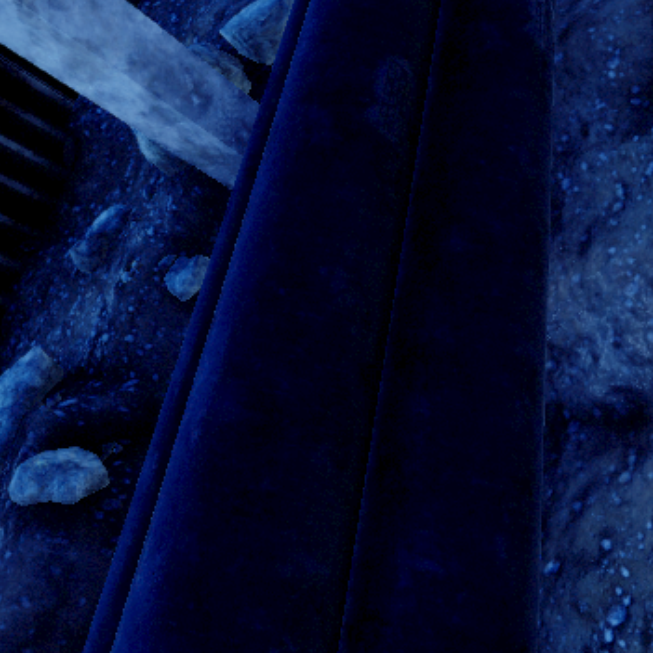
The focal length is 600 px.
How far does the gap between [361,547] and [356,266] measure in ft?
3.34

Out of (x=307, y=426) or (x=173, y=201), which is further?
(x=173, y=201)

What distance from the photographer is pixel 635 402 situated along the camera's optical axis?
3958mm

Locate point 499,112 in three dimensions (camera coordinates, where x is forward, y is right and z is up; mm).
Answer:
(2662, 823, 1020)

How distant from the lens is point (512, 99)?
8.83 feet

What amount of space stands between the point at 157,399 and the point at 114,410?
39 cm

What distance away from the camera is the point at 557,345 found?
4.44 metres

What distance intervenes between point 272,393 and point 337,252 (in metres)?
0.56

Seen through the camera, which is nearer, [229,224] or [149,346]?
[229,224]

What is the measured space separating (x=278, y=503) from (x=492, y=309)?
1089 millimetres

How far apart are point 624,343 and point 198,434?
10.2 ft

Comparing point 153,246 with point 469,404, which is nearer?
point 469,404

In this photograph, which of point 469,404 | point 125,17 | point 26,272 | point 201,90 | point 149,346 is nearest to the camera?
point 469,404

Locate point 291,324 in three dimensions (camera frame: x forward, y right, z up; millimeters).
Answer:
(2091, -119, 22)

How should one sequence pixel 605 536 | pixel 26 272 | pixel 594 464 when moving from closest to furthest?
pixel 605 536
pixel 594 464
pixel 26 272

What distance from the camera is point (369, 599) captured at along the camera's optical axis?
2.20m

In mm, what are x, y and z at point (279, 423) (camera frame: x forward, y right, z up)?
(1996, -144, -291)

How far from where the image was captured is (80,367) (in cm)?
643

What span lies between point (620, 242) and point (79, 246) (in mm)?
5829

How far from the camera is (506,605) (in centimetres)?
210

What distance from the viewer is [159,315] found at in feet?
20.5

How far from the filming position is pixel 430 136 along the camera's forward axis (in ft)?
9.25

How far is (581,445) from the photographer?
412cm
